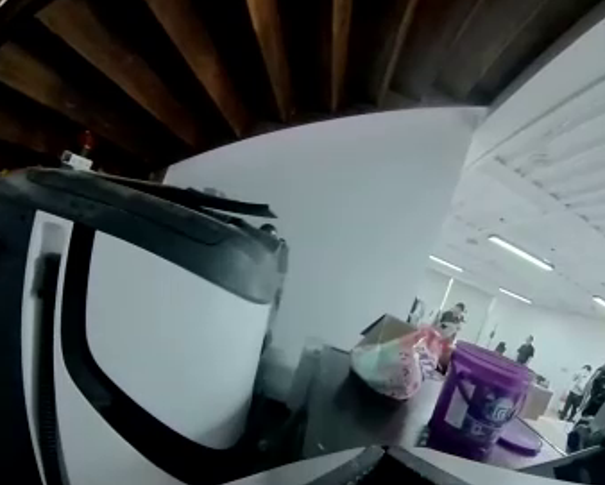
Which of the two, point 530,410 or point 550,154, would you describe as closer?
point 550,154

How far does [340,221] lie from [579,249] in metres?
3.342

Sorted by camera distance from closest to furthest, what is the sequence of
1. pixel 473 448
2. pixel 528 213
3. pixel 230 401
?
pixel 473 448
pixel 230 401
pixel 528 213

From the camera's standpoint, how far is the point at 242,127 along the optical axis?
1.661 m

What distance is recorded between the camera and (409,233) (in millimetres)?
1594

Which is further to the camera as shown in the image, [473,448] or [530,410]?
[530,410]

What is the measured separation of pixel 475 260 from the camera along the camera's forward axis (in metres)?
3.632

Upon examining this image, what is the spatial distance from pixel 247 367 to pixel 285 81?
1.374 metres

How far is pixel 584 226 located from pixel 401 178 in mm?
2411

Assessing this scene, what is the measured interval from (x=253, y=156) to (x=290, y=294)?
2.782ft

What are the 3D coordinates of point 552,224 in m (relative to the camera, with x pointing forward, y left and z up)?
(2.343, -2.810, 0.386)

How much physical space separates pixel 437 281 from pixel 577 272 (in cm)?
239.7

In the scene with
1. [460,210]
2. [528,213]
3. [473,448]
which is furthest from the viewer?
[460,210]

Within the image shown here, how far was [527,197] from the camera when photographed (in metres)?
2.166

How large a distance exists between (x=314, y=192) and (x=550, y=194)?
240.0 centimetres

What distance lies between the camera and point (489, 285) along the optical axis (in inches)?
139.17

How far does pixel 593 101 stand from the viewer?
1.016 m

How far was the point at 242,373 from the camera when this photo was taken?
462mm

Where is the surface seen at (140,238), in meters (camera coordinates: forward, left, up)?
(0.375, 0.223, 0.013)

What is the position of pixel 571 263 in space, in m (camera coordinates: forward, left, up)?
(2.822, -3.974, -0.080)

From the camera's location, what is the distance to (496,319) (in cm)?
388.1

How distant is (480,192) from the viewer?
8.744 ft

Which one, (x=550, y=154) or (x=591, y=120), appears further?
(x=550, y=154)
